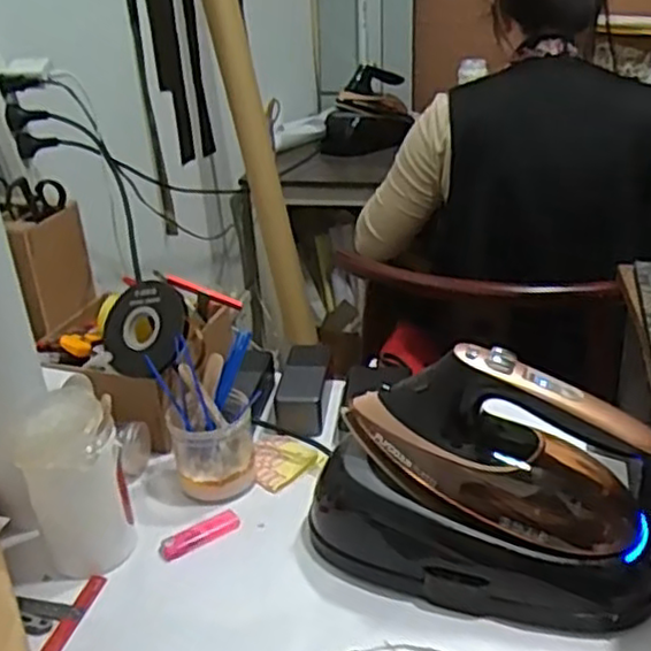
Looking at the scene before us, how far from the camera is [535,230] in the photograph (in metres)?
1.183

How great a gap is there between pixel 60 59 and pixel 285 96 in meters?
0.963

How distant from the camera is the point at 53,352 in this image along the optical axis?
894mm

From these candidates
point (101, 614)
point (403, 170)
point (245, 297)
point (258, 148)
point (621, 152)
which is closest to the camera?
point (101, 614)

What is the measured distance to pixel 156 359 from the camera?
82.5 cm

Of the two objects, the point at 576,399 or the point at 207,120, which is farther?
the point at 207,120

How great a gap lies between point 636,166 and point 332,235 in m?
0.943

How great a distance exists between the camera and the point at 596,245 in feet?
3.877

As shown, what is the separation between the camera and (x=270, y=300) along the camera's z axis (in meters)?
1.885

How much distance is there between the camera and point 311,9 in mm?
2095

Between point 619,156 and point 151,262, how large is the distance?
83.0 centimetres

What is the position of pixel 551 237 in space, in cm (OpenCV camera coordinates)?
(34.5, -13.4, 117.7)

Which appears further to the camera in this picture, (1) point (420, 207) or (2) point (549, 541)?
(1) point (420, 207)

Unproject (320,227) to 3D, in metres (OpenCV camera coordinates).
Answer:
(-0.013, -0.251, 1.969)

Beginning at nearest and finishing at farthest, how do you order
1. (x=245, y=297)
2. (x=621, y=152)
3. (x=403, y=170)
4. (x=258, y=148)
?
(x=621, y=152), (x=403, y=170), (x=258, y=148), (x=245, y=297)

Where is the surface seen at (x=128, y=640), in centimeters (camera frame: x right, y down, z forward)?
(-16.3, 26.0, 64.7)

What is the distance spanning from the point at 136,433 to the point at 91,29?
68.7 centimetres

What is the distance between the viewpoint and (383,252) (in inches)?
52.68

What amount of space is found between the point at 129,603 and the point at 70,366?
281 mm

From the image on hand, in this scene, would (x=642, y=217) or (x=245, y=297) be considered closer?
(x=642, y=217)

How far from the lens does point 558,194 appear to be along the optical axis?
1176 mm

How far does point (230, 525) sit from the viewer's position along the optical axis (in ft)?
2.478

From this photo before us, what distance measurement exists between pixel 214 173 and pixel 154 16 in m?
0.374
